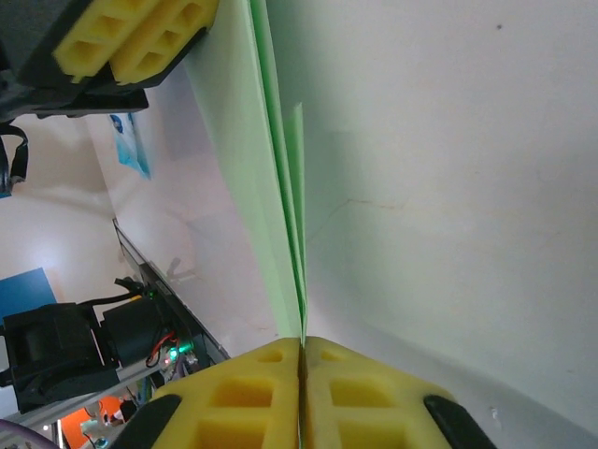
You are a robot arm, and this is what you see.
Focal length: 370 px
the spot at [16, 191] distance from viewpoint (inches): 21.8
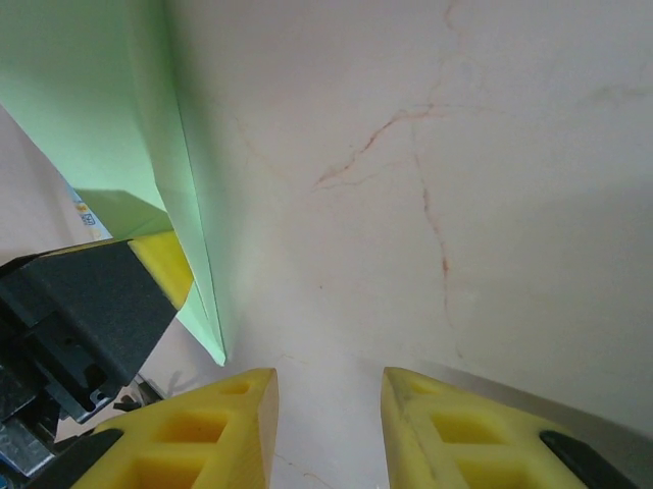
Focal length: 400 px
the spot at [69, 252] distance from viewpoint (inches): 5.8
